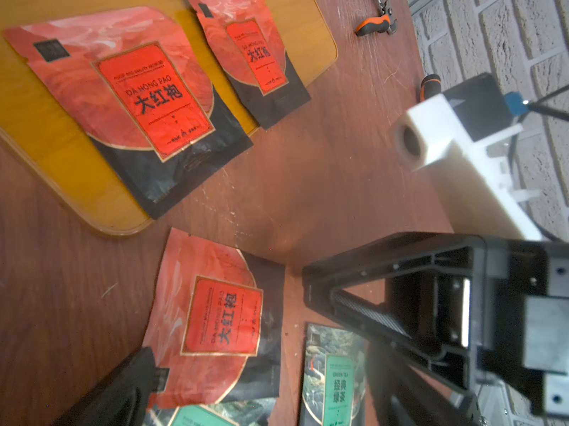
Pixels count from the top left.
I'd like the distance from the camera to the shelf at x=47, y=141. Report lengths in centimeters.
Roughly 9.0 cm.
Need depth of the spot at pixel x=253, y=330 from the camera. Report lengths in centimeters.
It's roughly 15.1 cm from the lens.
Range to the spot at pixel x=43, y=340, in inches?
Close to 3.4 in.
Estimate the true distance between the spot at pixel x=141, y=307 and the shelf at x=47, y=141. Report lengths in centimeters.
~8.0 cm
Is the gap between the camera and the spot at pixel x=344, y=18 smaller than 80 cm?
Yes
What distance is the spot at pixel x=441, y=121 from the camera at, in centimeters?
Looks like 15.0 cm.
